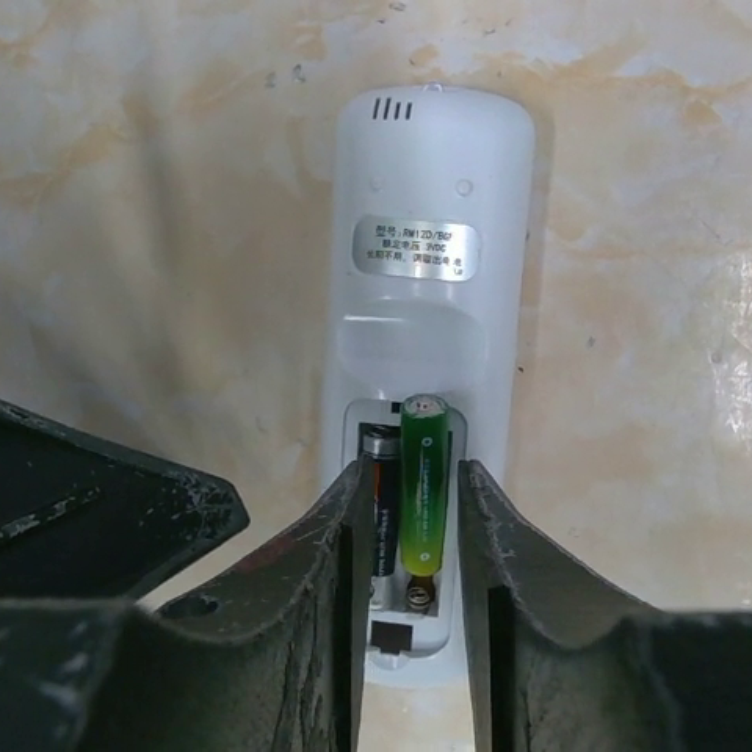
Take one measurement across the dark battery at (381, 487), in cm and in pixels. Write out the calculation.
Actual size: about 3.6 cm
Edge pixels: (379, 426), (386, 576)
Size in pixels = sqrt((386 - 379)^2 + (576 - 426)^2) = 150 px
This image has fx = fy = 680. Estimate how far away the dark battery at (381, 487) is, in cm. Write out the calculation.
Distance from the camera = focal length * actual size / size in pixels = 680 * 3.6 / 150 = 16.3 cm
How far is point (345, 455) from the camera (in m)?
0.157
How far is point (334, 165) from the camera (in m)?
0.156
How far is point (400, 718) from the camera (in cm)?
18.7
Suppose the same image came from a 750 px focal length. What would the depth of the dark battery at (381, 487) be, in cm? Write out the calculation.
Distance from the camera = focal length * actual size / size in pixels = 750 * 3.6 / 150 = 18.0 cm
